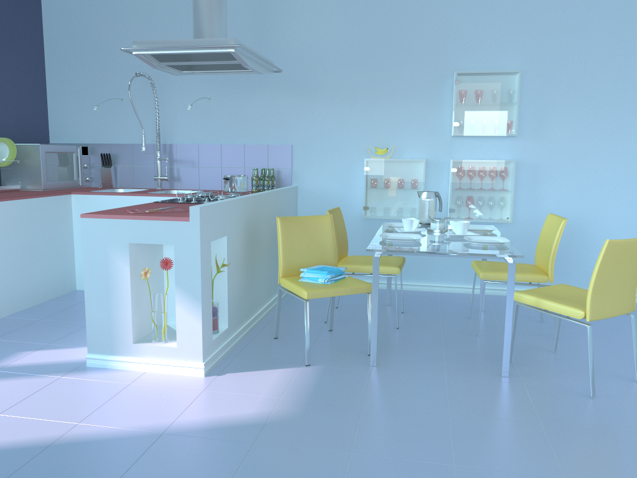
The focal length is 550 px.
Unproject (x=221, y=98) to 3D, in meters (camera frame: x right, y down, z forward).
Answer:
(-0.78, -1.12, 4.42)

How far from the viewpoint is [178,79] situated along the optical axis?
4466mm

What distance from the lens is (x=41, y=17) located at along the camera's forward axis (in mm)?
4604

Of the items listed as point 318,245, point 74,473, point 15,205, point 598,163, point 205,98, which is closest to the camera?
point 74,473

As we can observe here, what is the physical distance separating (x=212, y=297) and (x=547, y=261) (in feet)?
6.34

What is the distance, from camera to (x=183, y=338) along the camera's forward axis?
260 centimetres

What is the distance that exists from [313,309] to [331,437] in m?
1.74

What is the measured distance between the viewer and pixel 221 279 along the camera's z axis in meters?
2.89

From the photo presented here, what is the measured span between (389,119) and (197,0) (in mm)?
1654

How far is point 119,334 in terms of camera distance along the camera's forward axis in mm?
2661

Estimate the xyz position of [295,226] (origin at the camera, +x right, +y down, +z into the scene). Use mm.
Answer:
(-131, -68, 3086)

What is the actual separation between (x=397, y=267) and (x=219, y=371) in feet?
4.06

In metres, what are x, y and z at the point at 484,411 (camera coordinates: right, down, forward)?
(0.68, 0.71, 2.27)

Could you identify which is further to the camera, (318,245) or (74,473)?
(318,245)

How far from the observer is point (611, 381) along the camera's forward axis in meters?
2.59

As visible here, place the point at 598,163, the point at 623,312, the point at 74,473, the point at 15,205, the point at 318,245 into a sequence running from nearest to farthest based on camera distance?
the point at 74,473 < the point at 623,312 < the point at 318,245 < the point at 15,205 < the point at 598,163

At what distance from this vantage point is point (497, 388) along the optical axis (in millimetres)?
2507

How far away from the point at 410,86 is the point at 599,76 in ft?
4.31

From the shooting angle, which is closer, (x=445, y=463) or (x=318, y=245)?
(x=445, y=463)

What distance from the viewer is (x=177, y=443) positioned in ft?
6.54

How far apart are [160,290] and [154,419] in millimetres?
892

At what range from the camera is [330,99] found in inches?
168

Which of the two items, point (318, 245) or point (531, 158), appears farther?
point (531, 158)
